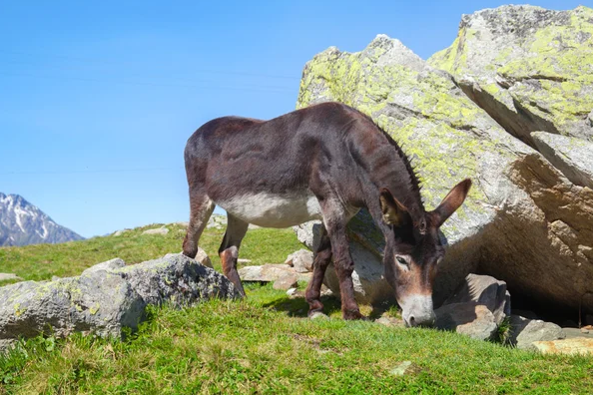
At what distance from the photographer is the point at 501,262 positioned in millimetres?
12297

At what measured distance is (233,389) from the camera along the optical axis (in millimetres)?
6257

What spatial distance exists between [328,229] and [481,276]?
3.47 m

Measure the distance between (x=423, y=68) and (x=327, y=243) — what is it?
208 inches

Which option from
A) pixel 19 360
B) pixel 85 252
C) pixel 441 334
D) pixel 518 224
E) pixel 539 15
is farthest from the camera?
pixel 85 252

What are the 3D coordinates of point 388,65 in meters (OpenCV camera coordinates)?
(2.22, -3.18, 13.57)

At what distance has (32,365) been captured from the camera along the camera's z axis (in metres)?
6.62

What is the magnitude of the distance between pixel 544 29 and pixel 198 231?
9499mm

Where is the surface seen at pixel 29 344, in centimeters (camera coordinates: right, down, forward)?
(-327, 180, 689)

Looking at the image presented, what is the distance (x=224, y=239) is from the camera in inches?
504

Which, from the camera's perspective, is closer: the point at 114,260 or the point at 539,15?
the point at 114,260

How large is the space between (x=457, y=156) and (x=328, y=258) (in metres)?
3.51

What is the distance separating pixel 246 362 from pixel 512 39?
440 inches

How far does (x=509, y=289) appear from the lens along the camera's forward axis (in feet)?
42.8

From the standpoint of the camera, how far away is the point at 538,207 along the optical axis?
1104 centimetres

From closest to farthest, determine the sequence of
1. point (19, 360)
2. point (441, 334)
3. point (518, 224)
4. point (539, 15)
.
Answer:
point (19, 360) < point (441, 334) < point (518, 224) < point (539, 15)

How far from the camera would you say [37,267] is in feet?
68.2

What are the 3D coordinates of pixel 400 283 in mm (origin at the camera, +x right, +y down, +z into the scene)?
(1674, 1386, 9050)

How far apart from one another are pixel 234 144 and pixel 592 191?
7021mm

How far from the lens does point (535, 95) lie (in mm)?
11775

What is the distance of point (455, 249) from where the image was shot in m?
11.1

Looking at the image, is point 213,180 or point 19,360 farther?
point 213,180

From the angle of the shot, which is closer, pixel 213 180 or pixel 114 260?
pixel 114 260
